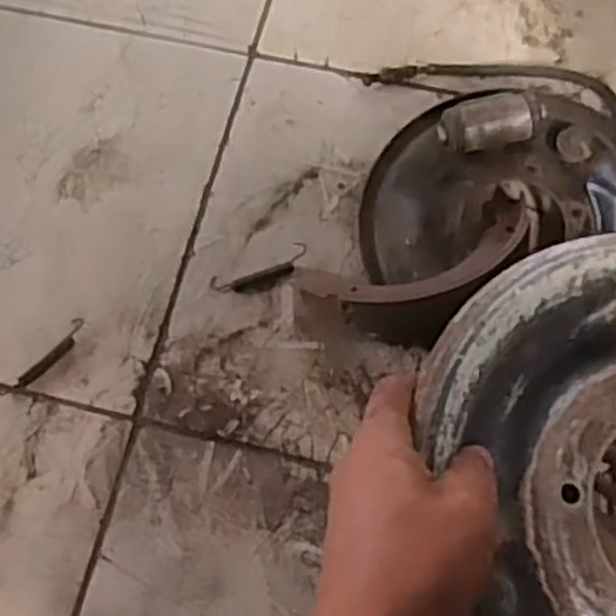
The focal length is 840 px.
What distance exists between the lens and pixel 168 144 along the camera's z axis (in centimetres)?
82.6

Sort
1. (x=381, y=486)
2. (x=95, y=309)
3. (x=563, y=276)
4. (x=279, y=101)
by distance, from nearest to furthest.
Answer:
(x=381, y=486), (x=563, y=276), (x=95, y=309), (x=279, y=101)

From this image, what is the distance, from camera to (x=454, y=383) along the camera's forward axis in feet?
1.300

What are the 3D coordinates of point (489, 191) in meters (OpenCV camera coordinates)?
(0.176, -0.113, 0.821)

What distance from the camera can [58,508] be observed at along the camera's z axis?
69.6 cm

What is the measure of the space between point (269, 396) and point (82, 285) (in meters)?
0.201

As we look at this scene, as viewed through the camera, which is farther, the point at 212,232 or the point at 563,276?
the point at 212,232

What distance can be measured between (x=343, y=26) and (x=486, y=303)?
0.564 metres

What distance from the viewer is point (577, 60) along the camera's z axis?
2.881ft

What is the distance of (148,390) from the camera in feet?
2.415

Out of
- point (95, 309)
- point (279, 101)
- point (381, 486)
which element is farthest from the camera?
point (279, 101)

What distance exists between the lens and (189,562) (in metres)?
0.683

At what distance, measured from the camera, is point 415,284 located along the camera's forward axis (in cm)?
74.7

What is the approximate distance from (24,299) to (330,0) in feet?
1.497

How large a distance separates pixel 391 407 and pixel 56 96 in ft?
1.946

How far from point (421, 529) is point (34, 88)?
26.30 inches

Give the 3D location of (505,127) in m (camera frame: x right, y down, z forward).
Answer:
(0.175, -0.161, 0.751)

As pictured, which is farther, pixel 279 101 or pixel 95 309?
pixel 279 101

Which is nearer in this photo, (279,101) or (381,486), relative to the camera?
(381,486)

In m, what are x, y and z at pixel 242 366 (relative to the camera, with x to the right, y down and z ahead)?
(-0.059, 0.052, 0.748)

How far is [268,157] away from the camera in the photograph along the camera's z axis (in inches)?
32.42

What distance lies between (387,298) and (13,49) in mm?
468

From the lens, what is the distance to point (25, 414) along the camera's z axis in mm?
721
